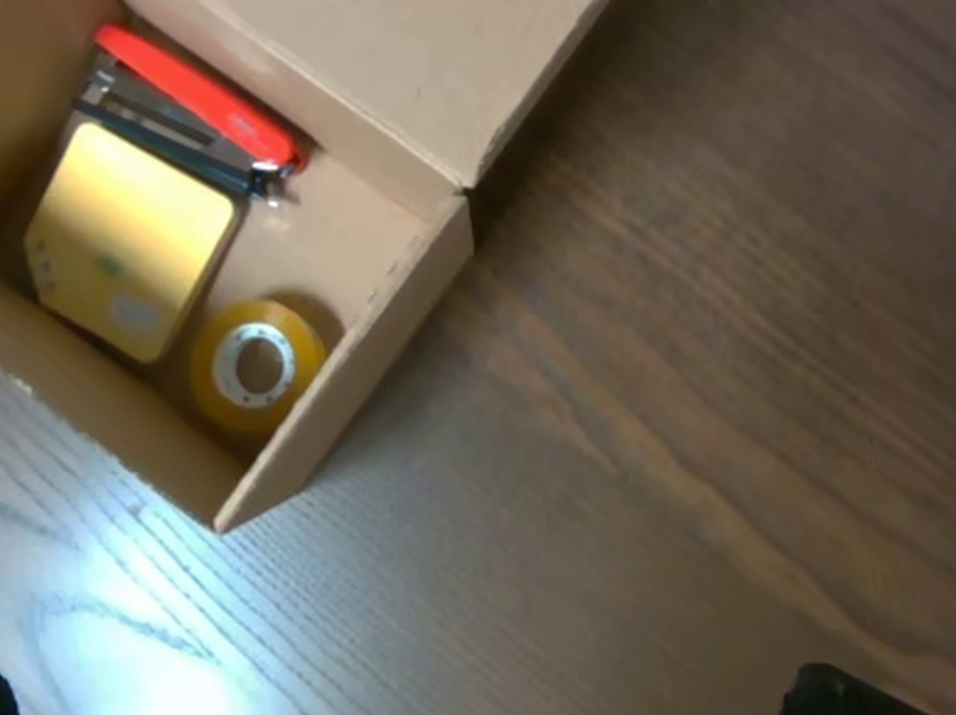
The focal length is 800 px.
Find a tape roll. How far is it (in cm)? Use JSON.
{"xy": [259, 323], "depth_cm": 33.5}
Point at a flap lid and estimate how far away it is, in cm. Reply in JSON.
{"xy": [438, 65], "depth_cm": 23.6}
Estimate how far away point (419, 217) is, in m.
0.338
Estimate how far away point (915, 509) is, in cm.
32.0
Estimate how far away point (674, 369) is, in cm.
33.0
